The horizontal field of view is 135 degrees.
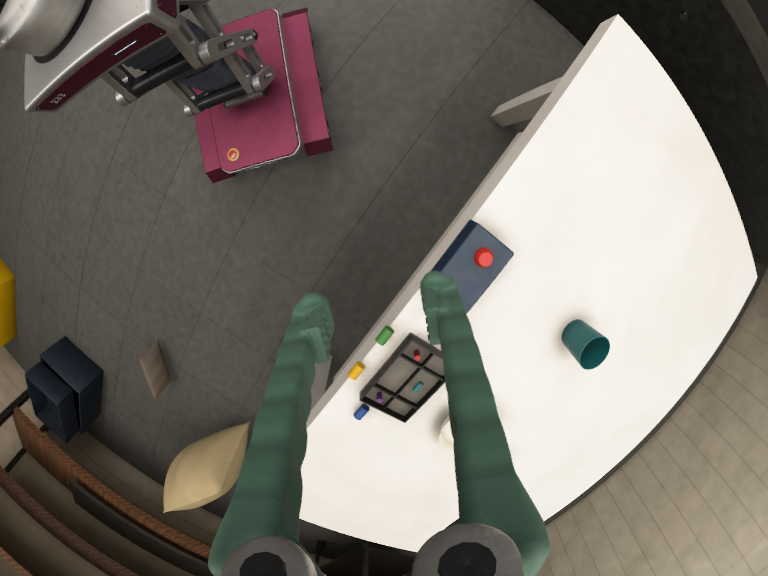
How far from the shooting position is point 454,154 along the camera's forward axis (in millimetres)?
1299

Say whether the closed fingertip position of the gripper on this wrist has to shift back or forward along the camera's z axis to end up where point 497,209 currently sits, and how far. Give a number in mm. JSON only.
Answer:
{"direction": "forward", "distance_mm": 377}

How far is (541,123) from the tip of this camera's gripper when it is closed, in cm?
53.7

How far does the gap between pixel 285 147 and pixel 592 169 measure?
948 millimetres

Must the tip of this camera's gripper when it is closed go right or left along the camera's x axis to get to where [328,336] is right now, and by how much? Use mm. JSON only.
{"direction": "left", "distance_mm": 23}

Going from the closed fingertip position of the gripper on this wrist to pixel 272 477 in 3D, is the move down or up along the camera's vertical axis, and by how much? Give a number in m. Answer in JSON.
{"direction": "down", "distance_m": 0.035}

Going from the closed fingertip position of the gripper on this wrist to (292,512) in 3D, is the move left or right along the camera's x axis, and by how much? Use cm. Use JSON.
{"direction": "left", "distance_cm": 1.7}

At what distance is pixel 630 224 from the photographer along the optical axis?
1.833ft

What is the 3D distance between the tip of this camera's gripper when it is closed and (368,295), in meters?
1.34

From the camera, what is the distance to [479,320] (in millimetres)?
626

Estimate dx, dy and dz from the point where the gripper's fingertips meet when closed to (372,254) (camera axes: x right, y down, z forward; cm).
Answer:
(-4.7, -15.9, 127.5)

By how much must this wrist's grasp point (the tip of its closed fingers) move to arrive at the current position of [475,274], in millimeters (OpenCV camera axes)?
(160, -32, 367)

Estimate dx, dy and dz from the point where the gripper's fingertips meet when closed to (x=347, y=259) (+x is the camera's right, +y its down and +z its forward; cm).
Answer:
(-16.0, -13.7, 128.0)

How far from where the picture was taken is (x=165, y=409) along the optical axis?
5.840 ft

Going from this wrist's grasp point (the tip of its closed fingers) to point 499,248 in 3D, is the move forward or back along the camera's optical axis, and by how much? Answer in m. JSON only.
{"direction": "forward", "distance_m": 0.351}

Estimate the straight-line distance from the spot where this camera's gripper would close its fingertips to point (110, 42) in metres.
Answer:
0.47

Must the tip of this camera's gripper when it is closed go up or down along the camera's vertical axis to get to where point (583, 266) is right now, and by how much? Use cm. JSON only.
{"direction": "up", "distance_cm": 5.4}

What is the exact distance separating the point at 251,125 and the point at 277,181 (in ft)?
1.13

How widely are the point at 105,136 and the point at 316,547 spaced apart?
350.0 cm

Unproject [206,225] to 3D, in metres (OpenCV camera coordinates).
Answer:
(-0.846, -0.298, 1.377)
